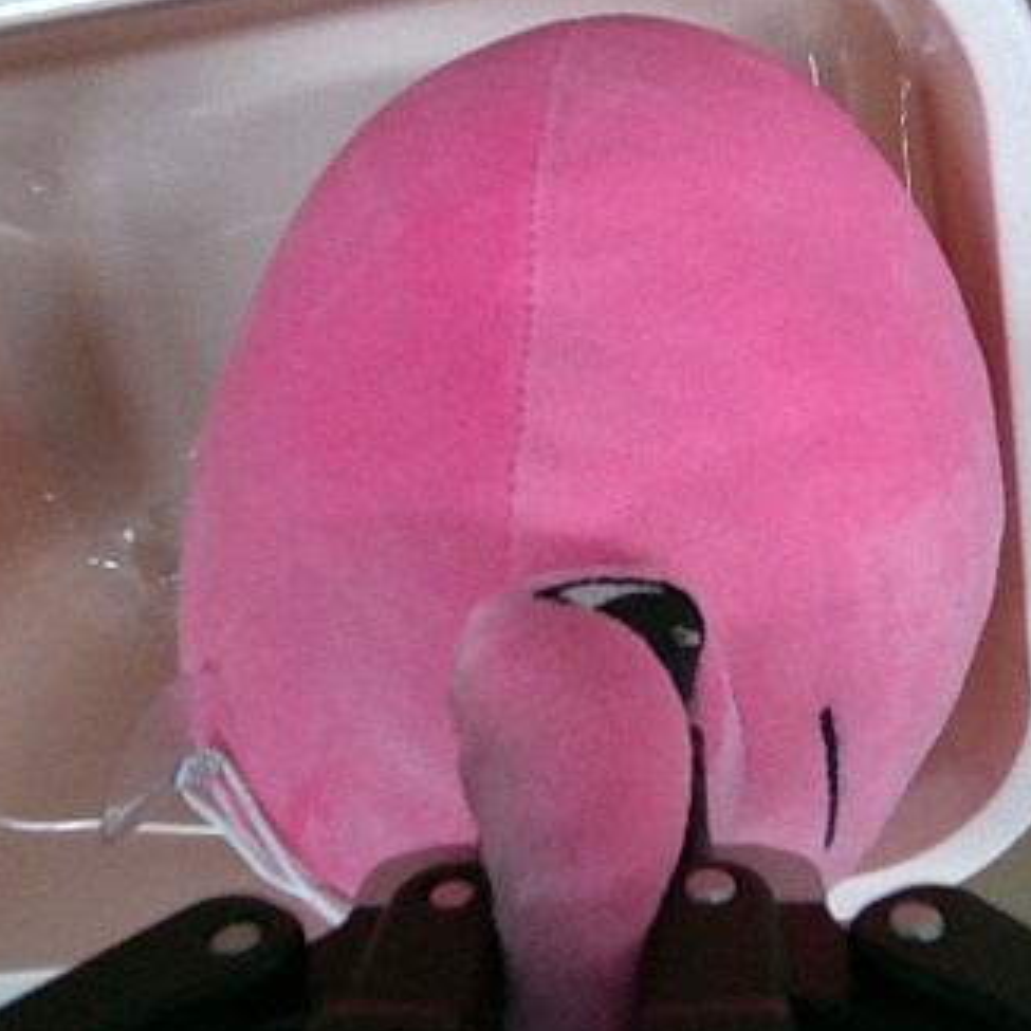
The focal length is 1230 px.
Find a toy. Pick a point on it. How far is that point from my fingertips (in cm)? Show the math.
Where the fingertips would meet: at (608, 791), depth ≈ 16.4 cm
Toy: at (601, 448), depth ≈ 17.1 cm
Forward = object depth - fingertip depth = 17.1 - 16.4 = 0.7 cm
Right of the fingertips ≈ -0.1 cm
Down from the fingertips ≈ -4.5 cm
Total distance = √(forward² + right² + down²) = √(0.7² + (-0.1)² + (-4.5)²) = 4.6 cm
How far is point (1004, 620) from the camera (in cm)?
25.9
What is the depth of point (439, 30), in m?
0.348
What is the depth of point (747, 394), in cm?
18.4
